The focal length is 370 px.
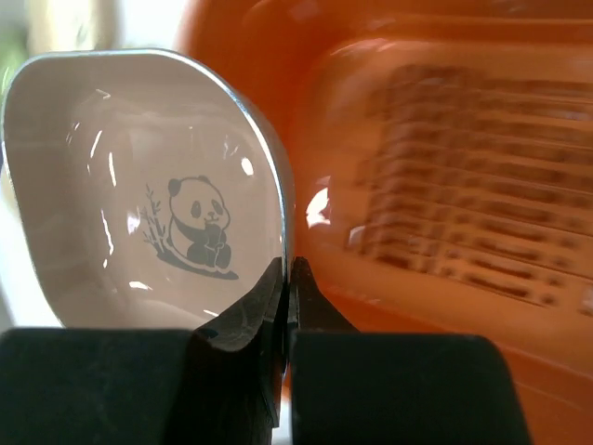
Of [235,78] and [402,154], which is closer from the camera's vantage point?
[235,78]

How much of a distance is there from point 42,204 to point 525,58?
0.335 metres

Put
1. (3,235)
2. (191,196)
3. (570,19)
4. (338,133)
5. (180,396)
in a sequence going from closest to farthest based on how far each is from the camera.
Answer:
(180,396), (191,196), (570,19), (338,133), (3,235)

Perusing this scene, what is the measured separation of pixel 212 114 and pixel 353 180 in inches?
8.05

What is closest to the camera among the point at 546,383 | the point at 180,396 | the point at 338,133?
the point at 180,396

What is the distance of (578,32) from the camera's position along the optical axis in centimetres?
24.2

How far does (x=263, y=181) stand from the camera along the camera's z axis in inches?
6.50

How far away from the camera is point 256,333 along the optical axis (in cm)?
7.5

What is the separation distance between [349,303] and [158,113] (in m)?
0.251

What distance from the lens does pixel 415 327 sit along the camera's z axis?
1.072 feet

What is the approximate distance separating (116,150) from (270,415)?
164mm

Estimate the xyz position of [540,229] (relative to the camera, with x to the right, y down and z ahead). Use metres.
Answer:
(0.194, 0.005, 0.283)

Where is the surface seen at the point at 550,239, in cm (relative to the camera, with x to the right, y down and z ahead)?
(20.0, 1.3, 28.0)

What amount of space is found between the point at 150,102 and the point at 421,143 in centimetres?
23.0

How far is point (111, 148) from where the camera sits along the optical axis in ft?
0.628

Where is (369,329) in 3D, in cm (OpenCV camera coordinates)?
(6.5, 9.5, 32.4)

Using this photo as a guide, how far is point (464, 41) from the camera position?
0.283 m

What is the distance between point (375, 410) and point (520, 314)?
0.328 meters

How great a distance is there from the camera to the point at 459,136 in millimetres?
300

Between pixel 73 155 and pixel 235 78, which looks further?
pixel 235 78

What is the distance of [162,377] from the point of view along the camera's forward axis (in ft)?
0.104

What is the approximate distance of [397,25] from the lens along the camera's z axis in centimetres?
28.4

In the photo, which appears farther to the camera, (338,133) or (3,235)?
(3,235)
